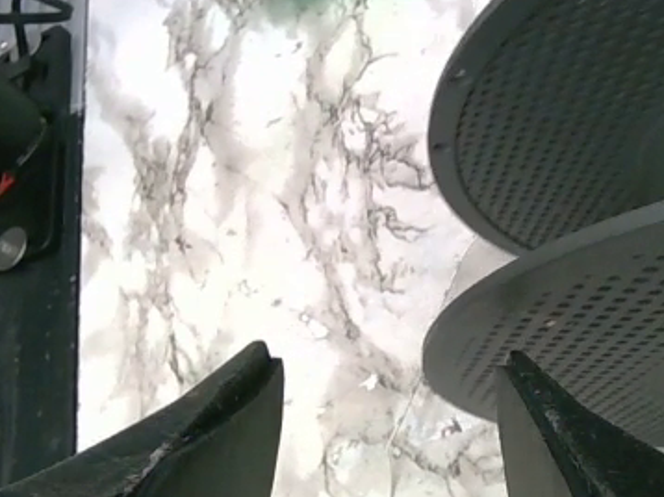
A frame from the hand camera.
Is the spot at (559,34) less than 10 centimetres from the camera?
No
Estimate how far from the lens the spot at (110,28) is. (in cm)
55.7 centimetres
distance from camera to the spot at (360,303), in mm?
353 millimetres
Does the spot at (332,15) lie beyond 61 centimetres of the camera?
No
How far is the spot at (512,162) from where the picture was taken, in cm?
19.7 centimetres
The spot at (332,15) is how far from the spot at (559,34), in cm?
30.8 centimetres
